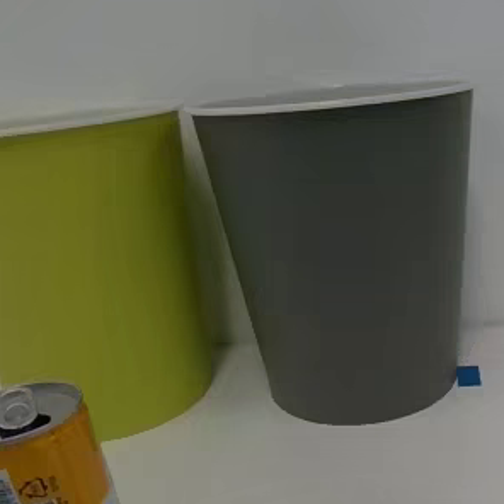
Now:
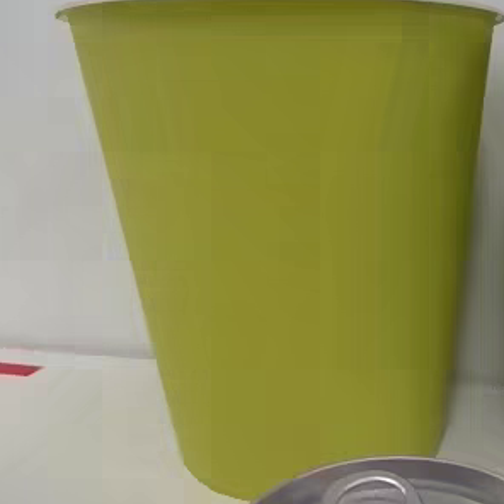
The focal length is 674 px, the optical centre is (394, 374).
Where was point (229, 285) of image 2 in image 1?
[22, 302]
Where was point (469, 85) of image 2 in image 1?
[157, 159]
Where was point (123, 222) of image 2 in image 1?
out of view
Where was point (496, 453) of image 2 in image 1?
[242, 388]
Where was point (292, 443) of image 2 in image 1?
[87, 397]
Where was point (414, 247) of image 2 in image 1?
[141, 263]
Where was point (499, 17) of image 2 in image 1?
[175, 110]
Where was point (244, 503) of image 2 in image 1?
hidden
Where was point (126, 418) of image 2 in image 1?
out of view
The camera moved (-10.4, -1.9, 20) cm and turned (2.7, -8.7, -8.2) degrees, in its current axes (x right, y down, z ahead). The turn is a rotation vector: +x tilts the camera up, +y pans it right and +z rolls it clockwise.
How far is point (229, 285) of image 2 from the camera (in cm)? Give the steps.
Match in image 1: (22, 302)
Lens distortion: too large to triangulate
Estimated depth ≈ 29.0 cm
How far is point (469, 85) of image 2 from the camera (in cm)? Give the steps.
Match in image 1: (157, 159)
Lens distortion: small
Corrected for the turn = (157, 159) rotated by (-2.7, 8.7, 8.2) degrees = (298, 178)
Disparity in x = 298 - 469 = -171 px
Pixels from centre = 298 - 394 = -96 px
Depth = (focal length × move right - pixels from centre × move ahead) / disparity = (674 × (-10.4) - (-96) × 20) / (-171) = (-7009.6 - (-1920)) / (-171) = -5089.6 / (-171) = 29.8 cm
